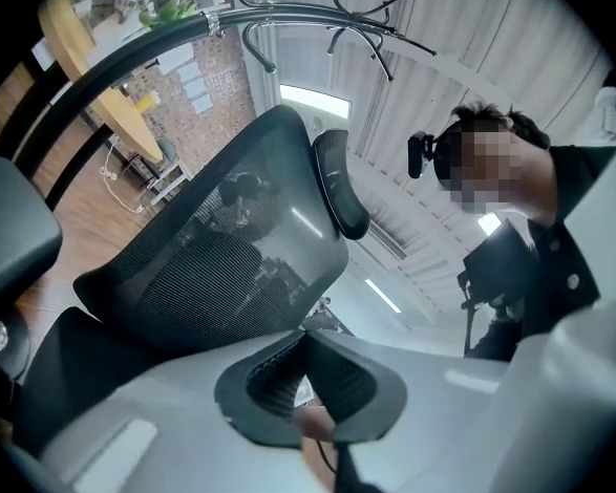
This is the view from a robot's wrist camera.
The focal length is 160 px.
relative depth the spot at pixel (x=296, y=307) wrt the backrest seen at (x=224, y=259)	17 cm
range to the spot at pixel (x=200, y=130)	175 cm
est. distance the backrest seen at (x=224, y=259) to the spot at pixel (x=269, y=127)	23 cm
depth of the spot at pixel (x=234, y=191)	22 cm
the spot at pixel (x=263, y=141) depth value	23 cm
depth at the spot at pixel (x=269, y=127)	23 cm
